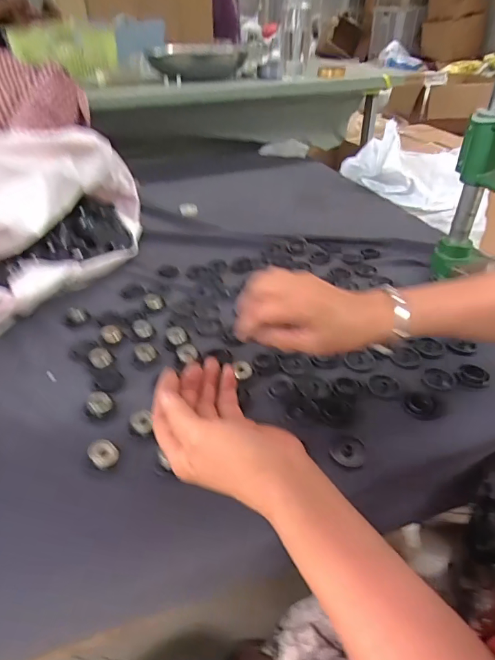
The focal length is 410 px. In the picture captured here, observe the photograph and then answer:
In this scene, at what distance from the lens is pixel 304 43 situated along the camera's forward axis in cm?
104.1

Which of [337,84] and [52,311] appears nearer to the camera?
[52,311]

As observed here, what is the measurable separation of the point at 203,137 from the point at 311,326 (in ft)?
2.950

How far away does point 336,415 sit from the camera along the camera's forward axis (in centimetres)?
40.7

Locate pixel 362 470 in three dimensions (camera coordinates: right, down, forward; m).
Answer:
(0.103, 0.126, 0.370)

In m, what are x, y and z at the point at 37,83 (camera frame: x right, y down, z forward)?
(-0.392, -0.459, 0.771)

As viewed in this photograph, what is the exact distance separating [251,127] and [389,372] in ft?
2.856

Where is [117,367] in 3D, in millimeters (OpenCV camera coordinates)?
(-149, 43, 475)

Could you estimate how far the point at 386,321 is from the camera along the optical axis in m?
0.369

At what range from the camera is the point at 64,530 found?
358 millimetres

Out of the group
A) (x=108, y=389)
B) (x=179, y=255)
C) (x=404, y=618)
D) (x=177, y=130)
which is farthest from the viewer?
(x=177, y=130)

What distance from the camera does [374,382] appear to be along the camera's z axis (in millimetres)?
450

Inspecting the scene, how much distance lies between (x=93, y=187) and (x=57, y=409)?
0.365m

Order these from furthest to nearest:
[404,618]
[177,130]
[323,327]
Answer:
[177,130], [323,327], [404,618]

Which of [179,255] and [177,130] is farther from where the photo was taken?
[177,130]

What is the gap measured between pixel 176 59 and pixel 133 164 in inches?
11.16

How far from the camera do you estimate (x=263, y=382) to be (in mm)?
449

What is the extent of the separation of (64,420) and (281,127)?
1.040 metres

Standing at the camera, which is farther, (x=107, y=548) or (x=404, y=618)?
(x=107, y=548)

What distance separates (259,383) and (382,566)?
0.725 feet

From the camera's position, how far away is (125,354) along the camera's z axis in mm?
490

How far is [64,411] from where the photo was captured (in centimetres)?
42.1

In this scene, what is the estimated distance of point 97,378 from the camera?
454 millimetres
